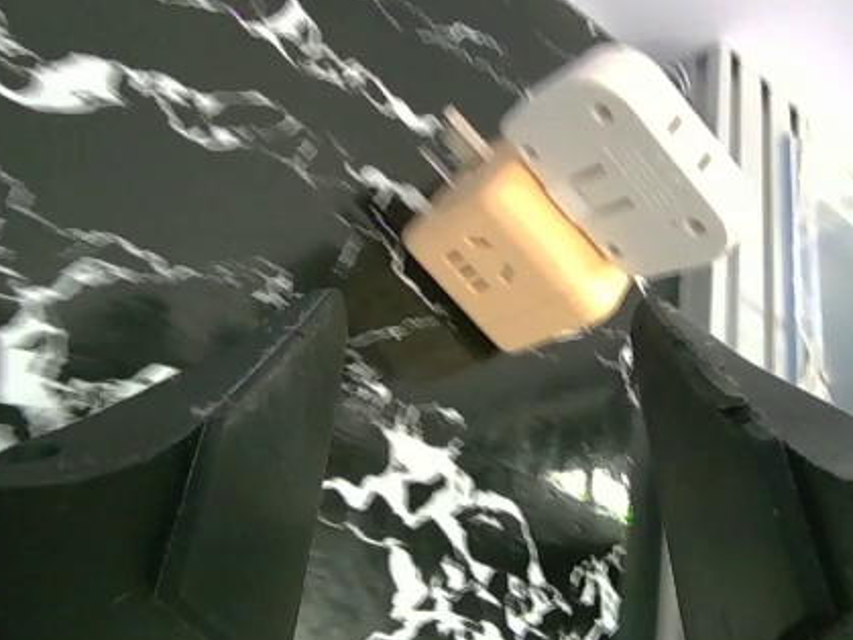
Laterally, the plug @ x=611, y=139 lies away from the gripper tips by 31 mm to the right.
